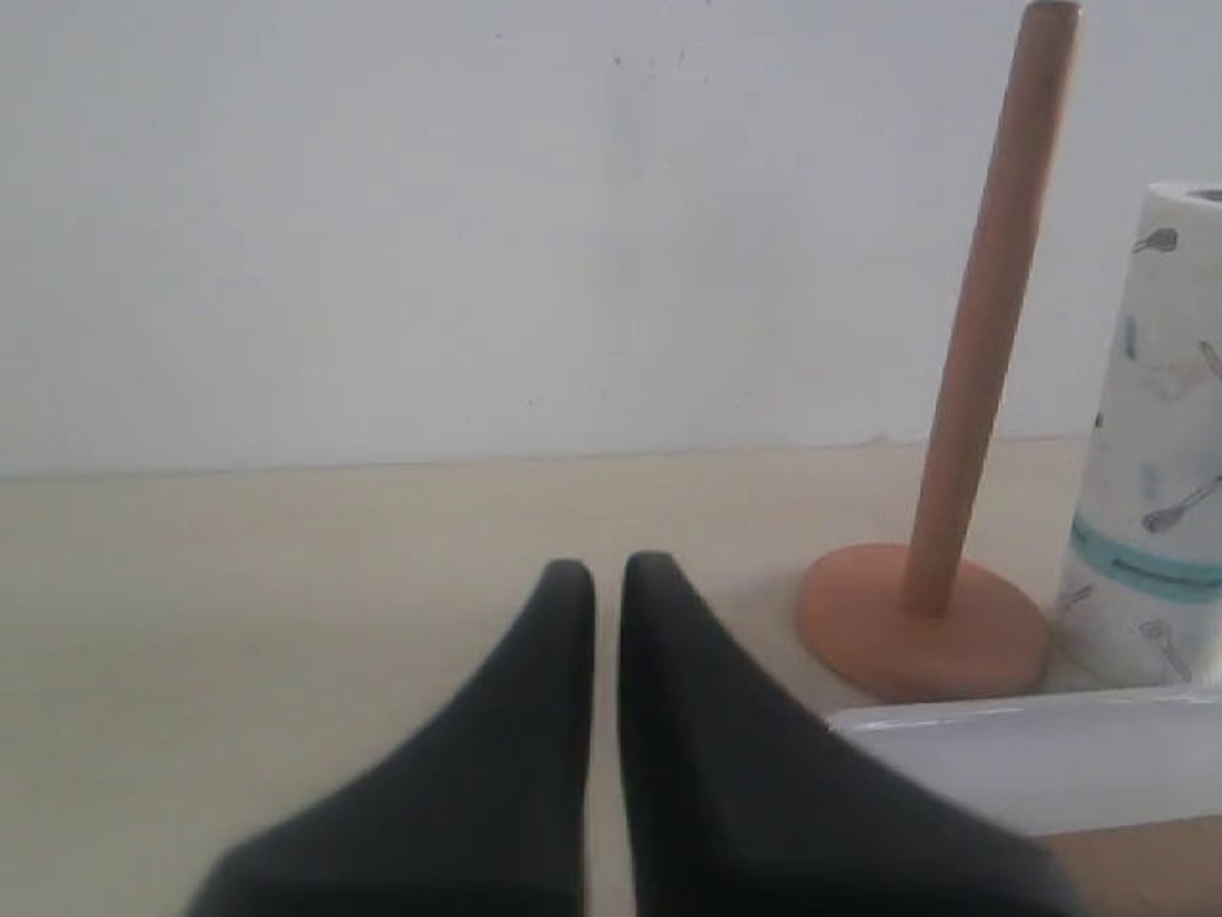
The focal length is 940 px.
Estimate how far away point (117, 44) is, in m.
0.545
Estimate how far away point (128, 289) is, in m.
0.598
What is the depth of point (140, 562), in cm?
55.3
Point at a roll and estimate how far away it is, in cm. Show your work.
Position in the image: (1138, 597)
Endpoints: (1137, 226), (1137, 684)
Span in pixels = 684 - 226 = 458 px
Physical span: about 22.7 cm
Depth = focal length * physical span / span in pixels = 940 * 22.7 / 458 = 46.6 cm
